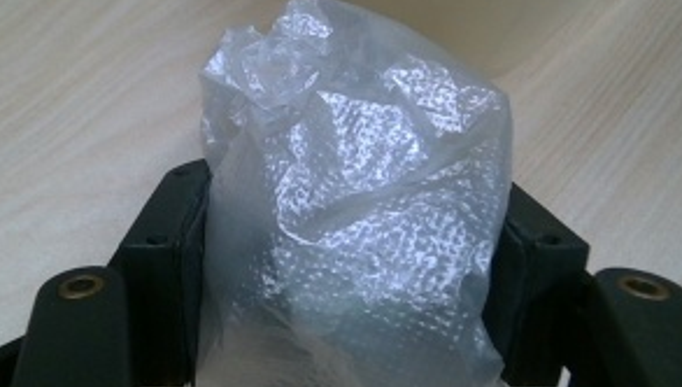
What depth would a depth sensor at the camera report for the spot at [361, 131]?
2.9 inches
Estimate the camera's range to the spot at [415, 173].
3.0 inches
Which is nearest the camera out of the spot at [557, 61] and the spot at [538, 255]?
The spot at [538, 255]
Depth of the spot at [108, 127] from the viewer?
5.9 inches
